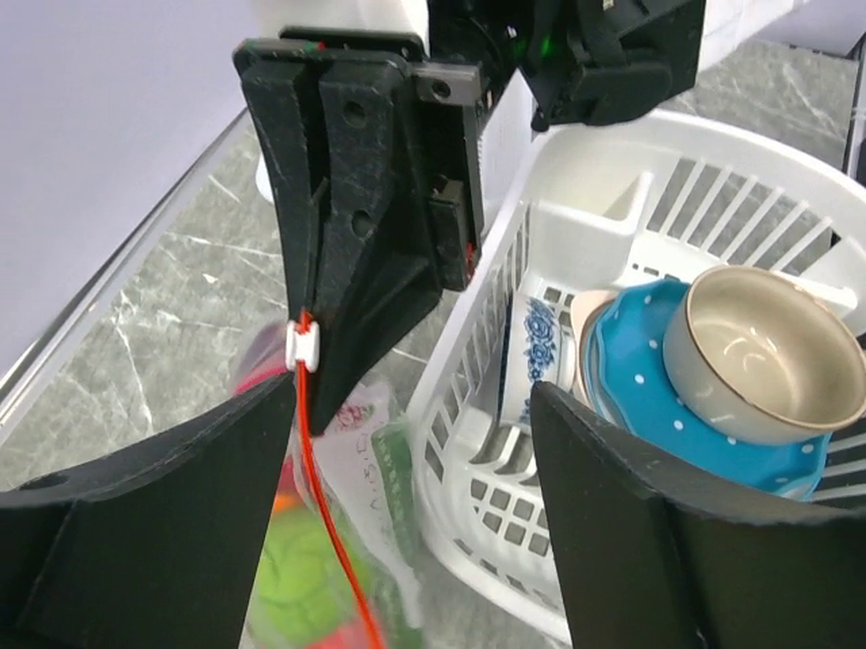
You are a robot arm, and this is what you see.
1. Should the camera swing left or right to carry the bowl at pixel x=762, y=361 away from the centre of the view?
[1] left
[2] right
[1] left
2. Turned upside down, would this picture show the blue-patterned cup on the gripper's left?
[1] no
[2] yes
[2] yes
